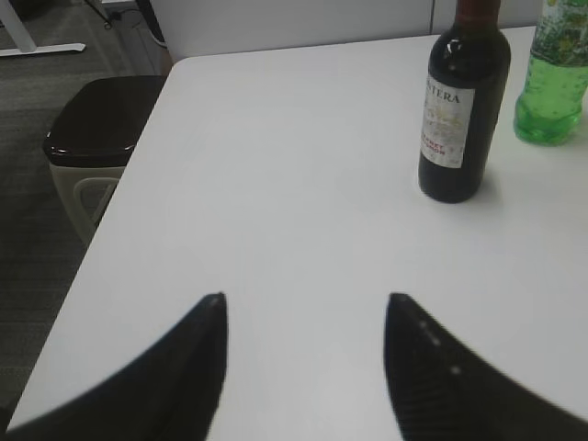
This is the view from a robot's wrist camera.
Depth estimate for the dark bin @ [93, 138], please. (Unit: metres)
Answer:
Roughly 0.959 metres from the viewpoint.
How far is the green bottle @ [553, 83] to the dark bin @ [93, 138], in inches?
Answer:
~33.6 inches
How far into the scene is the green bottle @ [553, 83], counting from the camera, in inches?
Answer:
Its depth is about 17.6 inches.
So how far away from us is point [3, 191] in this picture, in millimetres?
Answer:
That's 1603 millimetres.
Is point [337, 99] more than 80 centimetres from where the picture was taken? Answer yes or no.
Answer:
no
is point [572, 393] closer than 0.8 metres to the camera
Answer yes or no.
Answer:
yes
